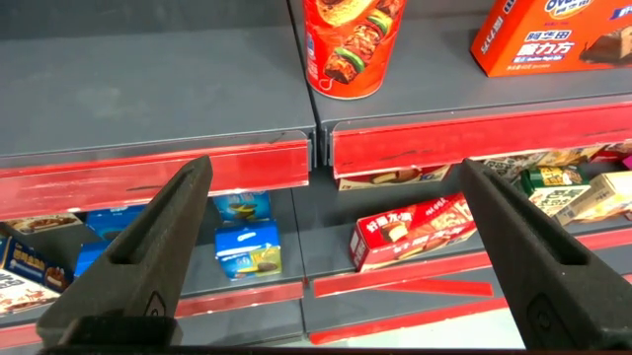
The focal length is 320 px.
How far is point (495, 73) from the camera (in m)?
0.280
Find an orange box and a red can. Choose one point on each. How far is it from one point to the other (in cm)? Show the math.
Orange box: at (543, 35), depth ≈ 25.1 cm
Red can: at (352, 26), depth ≈ 20.9 cm
Difference in the image plane ≈ 15.6 cm
Depth difference = 25.1 - 20.9 = 4.2 cm
Distance = sqrt(difference in the image plane^2 + depth difference^2) = sqrt(15.6^2 + 4.2^2) = 16.2 cm
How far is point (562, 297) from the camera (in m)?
0.071
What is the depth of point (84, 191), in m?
0.236
